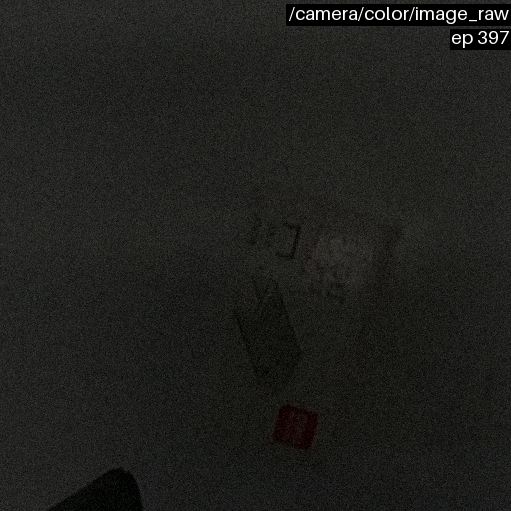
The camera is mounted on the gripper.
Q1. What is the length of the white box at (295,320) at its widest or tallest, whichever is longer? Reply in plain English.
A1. The longest visible dimension of the white box at (295,320) is 0.054 meters.

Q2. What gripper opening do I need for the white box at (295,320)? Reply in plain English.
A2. The width of the white box at (295,320) is 0.028 meters.

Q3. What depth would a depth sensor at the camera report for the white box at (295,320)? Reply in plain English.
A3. In this image, the depth of the white box at (295,320) is roughly 0.170 meters.

